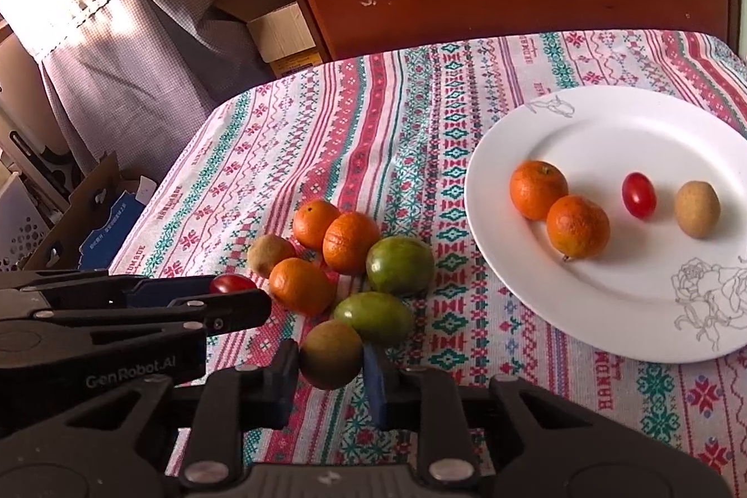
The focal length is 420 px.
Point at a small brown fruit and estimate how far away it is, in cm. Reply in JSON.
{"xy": [330, 353], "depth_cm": 13.8}
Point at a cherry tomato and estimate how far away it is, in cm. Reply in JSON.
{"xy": [638, 194], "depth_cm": 16.5}
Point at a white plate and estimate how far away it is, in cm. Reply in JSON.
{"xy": [613, 127], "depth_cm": 21.5}
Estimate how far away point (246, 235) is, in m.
0.273
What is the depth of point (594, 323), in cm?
14.3
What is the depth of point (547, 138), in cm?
22.7
